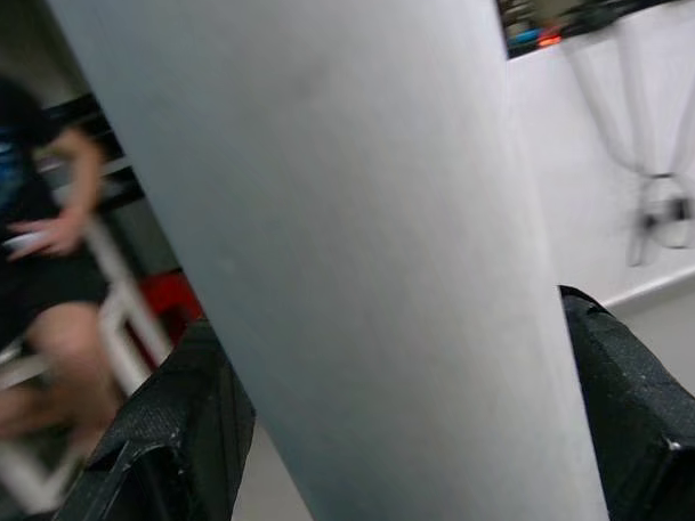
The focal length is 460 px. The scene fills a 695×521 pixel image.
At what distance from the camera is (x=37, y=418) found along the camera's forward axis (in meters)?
0.901

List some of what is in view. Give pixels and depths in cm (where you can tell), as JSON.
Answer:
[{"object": "tube", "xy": [352, 251], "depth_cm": 4.7}, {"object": "blurred person", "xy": [43, 251]}]

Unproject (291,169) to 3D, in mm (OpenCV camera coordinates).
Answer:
(-6, -9, 46)

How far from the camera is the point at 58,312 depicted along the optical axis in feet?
3.014

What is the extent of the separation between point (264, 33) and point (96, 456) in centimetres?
5.9

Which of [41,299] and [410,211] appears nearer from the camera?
[410,211]

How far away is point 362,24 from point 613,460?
65 millimetres

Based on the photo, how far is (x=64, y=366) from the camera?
909 millimetres

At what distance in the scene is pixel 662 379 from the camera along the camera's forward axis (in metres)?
0.069

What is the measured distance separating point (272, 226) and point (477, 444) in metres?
0.035

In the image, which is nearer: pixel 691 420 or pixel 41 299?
pixel 691 420

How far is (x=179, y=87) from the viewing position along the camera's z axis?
45mm

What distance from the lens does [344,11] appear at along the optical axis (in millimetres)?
43

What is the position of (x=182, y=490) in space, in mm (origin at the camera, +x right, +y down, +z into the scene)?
(-22, 30, 61)

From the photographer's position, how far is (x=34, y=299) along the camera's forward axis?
903 mm

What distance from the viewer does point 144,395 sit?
6.7 centimetres

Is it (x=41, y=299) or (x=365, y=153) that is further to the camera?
(x=41, y=299)
